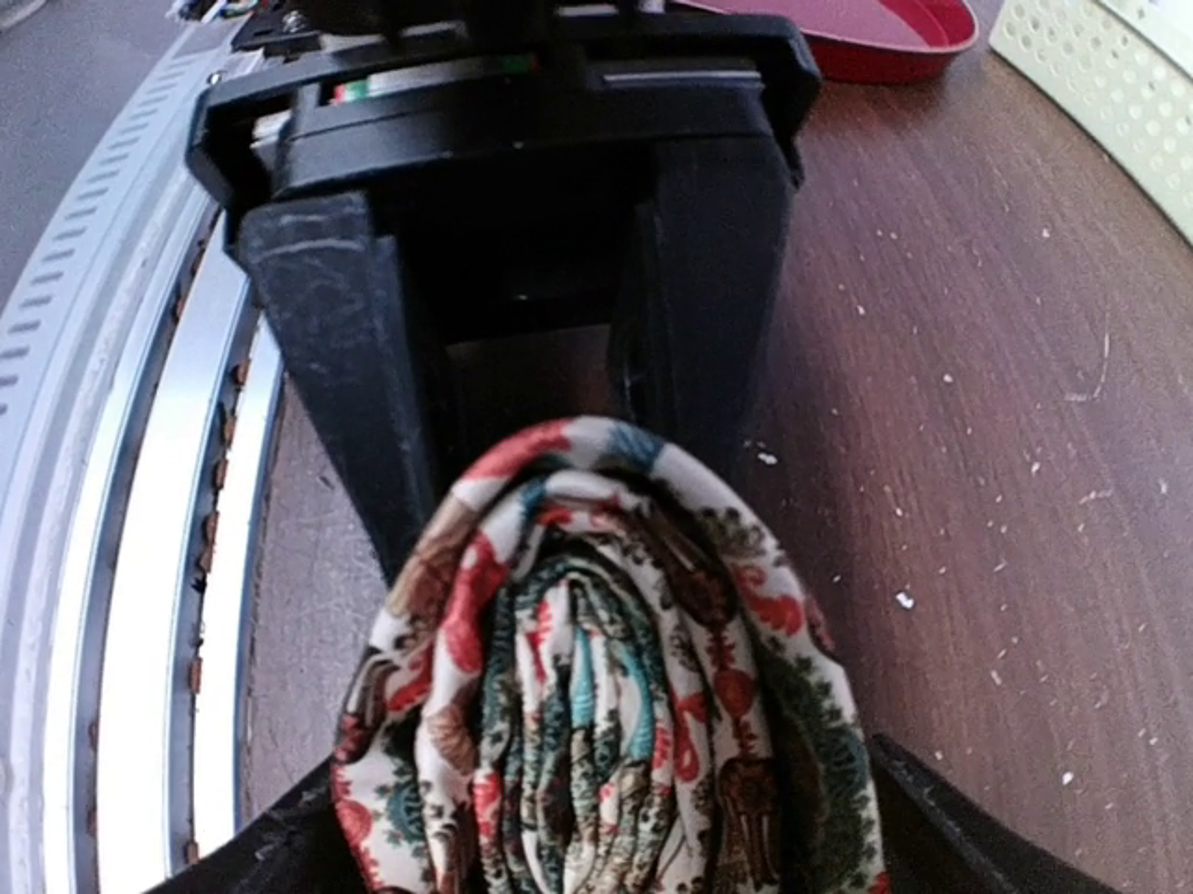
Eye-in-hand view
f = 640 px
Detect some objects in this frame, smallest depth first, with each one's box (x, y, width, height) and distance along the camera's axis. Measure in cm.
1. silver metal rail: [97, 224, 151, 670]; 11.8 cm
2. silver metal rail: [192, 322, 89, 535]; 12.5 cm
3. red tray: [675, 0, 304, 84]; 28.9 cm

